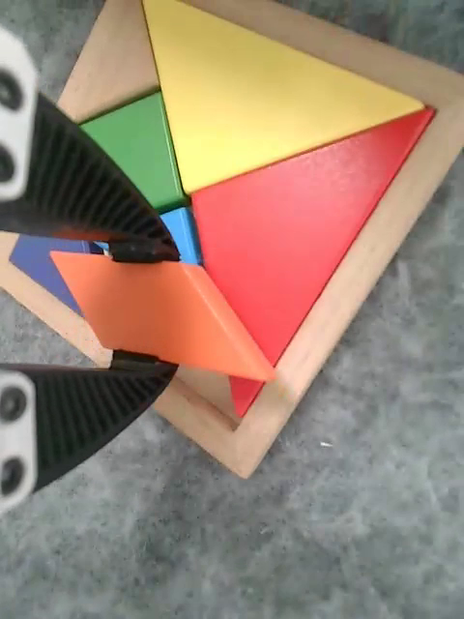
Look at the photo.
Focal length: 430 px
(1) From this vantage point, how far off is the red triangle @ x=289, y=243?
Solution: roughly 122 millimetres
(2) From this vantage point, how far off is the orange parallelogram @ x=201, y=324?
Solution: roughly 113 millimetres
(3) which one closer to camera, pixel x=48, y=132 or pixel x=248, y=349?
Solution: pixel x=48, y=132
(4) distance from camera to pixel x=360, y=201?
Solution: roughly 116 millimetres
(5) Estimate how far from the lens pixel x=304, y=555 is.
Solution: roughly 127 millimetres
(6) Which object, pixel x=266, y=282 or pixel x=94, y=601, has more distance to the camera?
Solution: pixel x=94, y=601
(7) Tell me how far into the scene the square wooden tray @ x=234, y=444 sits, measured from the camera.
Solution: roughly 126 millimetres
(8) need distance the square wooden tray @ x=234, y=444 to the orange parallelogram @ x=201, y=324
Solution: roughly 38 millimetres
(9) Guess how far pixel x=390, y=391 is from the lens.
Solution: roughly 120 millimetres
